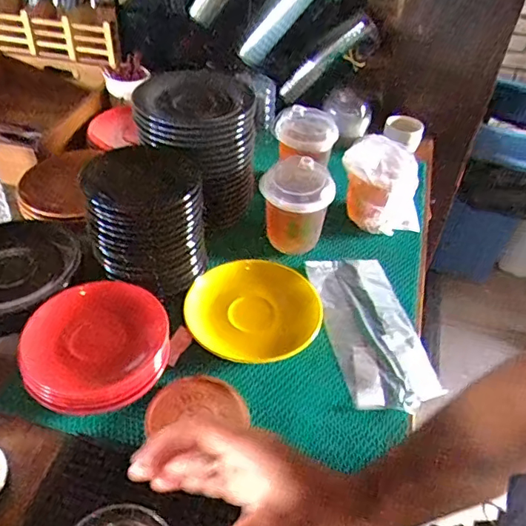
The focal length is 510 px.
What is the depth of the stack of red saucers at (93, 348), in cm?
50.1
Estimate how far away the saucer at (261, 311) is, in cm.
57.1
